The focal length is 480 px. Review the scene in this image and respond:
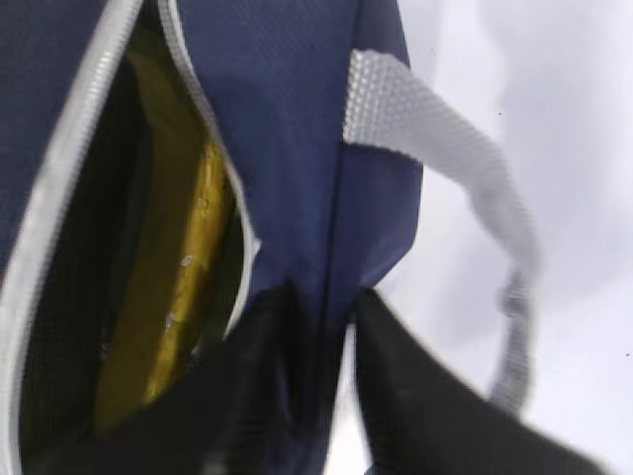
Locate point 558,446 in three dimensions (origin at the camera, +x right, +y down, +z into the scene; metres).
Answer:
(0.030, 0.028, 0.061)

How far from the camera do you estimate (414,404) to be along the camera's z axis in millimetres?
72

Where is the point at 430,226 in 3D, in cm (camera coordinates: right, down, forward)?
(7.1, 0.4, 30.8)

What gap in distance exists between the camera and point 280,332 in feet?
0.361

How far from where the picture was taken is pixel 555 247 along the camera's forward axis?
295mm

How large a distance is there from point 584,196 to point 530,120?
5.6 cm

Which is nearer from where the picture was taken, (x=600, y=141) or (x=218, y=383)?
(x=218, y=383)

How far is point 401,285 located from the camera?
31.2 cm

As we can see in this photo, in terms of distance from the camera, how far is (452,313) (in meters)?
0.306

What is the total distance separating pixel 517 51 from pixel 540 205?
0.313 ft

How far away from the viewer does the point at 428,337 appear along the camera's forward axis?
30.9 centimetres

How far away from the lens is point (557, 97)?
29.6 centimetres

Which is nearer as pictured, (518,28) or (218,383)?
(218,383)

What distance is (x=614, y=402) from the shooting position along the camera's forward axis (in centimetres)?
28.8

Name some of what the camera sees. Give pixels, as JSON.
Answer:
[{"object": "banana", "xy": [183, 267]}]

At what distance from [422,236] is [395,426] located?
240mm

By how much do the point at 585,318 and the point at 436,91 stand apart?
6.47 inches
